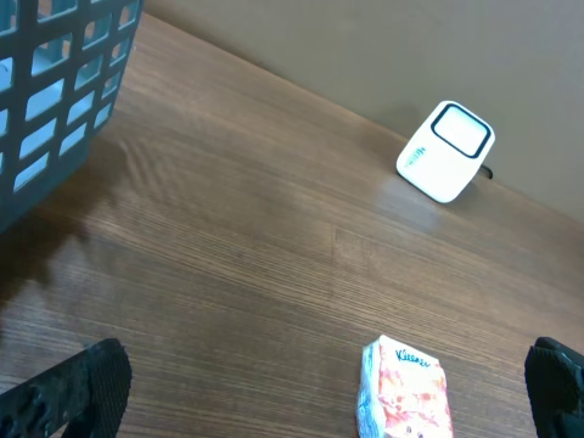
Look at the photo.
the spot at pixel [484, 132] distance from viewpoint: 19.8 inches
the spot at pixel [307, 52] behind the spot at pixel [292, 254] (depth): 9.1 inches
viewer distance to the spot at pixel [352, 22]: 20.5 inches
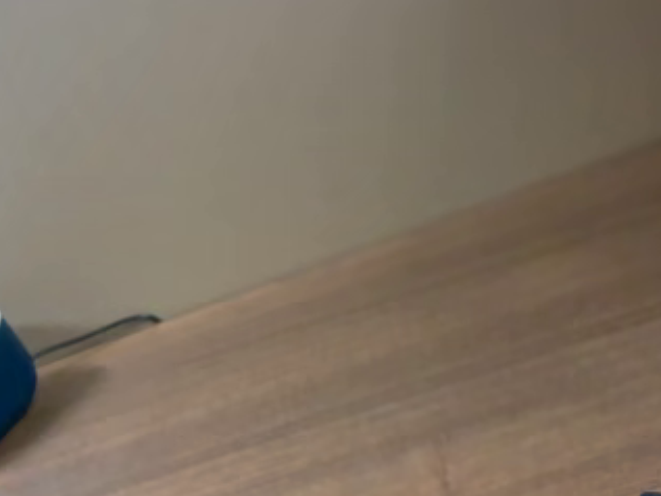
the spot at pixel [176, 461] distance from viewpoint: 17.1 inches
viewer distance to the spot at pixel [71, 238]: 23.6 inches
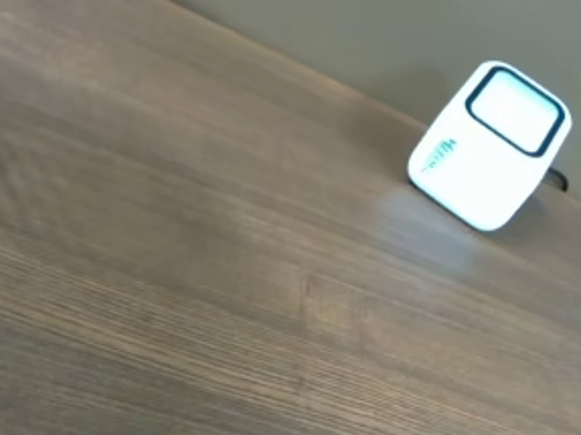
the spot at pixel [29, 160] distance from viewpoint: 13.3 inches
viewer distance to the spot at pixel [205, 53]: 20.7 inches
